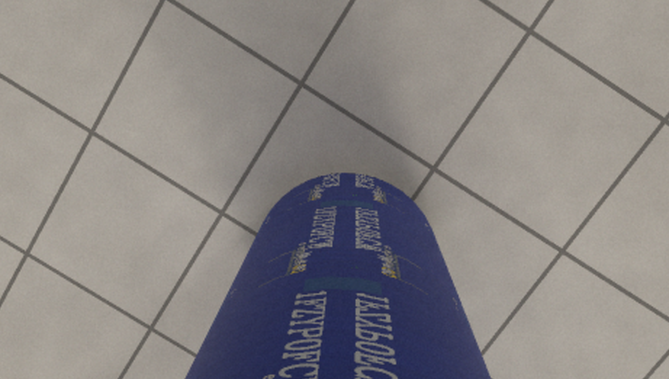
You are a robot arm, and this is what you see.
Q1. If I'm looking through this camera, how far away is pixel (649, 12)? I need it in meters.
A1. 0.187m

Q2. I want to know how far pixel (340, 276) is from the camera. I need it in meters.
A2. 0.110m

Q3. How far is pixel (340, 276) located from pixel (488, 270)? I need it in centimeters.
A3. 10.4cm

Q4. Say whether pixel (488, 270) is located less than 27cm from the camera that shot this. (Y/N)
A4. Y

